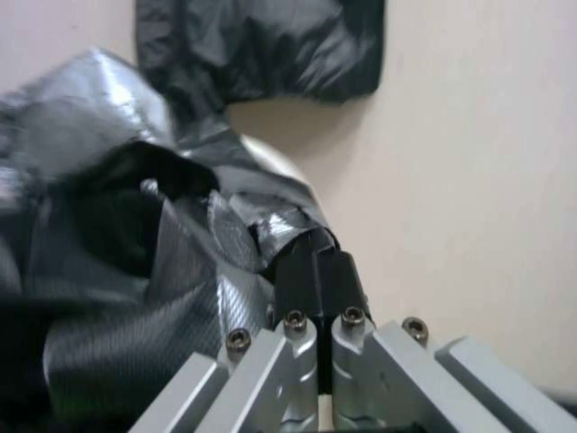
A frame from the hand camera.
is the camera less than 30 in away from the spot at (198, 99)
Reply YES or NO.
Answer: YES
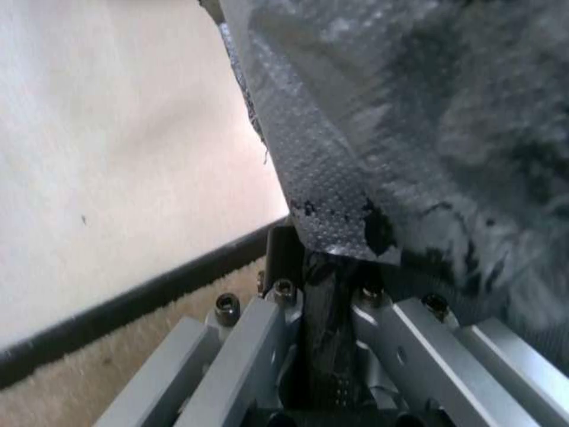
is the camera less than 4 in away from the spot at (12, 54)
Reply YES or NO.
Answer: NO
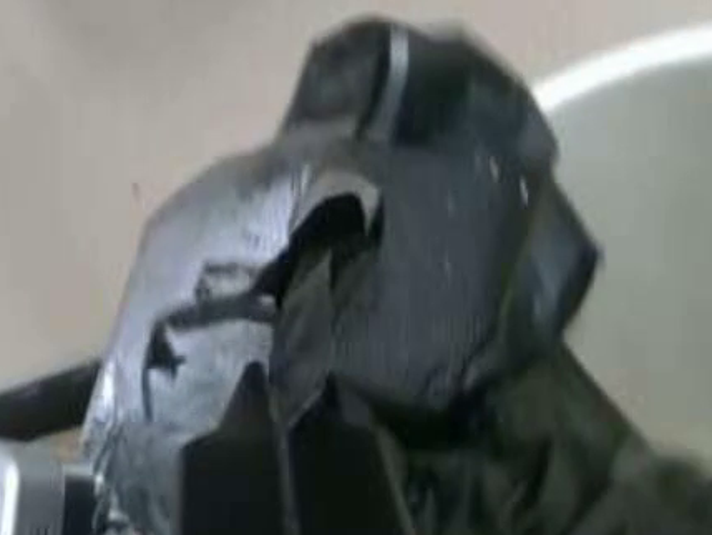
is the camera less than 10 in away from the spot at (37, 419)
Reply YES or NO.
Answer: NO
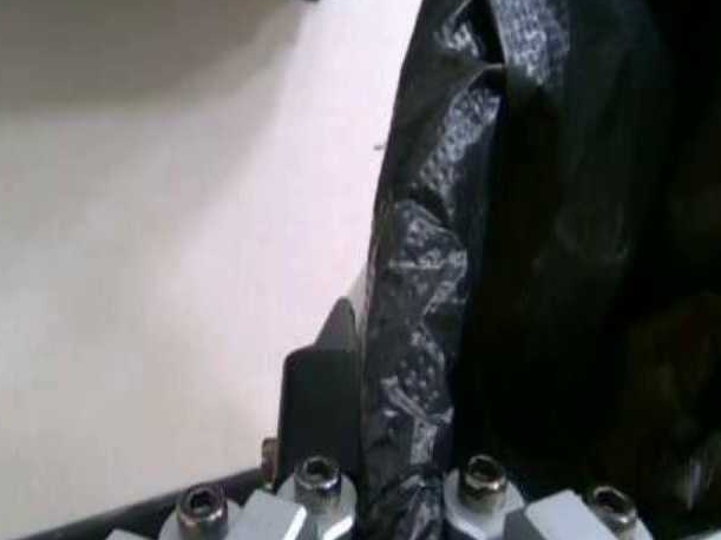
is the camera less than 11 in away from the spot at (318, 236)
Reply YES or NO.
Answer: NO
